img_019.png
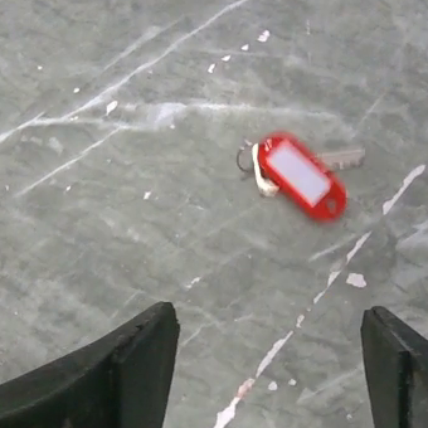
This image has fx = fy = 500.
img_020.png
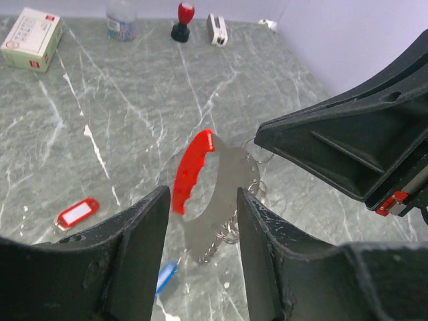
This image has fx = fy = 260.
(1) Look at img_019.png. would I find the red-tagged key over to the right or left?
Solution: Right.
